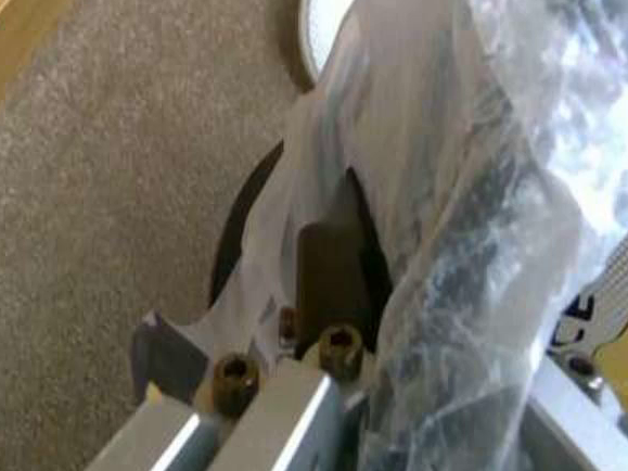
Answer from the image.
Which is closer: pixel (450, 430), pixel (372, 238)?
Pixel (450, 430).
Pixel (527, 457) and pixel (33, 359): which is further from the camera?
Pixel (33, 359).
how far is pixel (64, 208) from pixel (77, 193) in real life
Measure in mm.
11 mm.
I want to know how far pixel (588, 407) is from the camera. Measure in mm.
84 mm.
